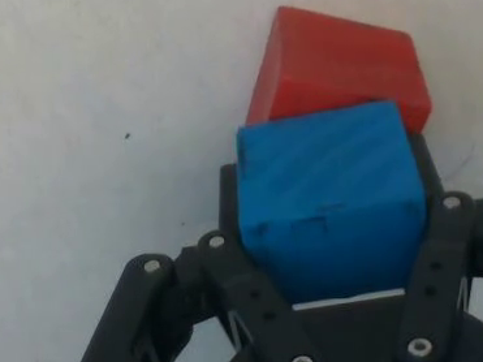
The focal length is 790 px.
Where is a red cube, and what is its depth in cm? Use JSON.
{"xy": [326, 61], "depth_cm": 25.0}
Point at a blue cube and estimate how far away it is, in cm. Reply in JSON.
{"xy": [326, 231], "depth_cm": 19.4}
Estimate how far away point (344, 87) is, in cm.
24.0
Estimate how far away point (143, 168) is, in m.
0.322
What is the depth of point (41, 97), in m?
0.299
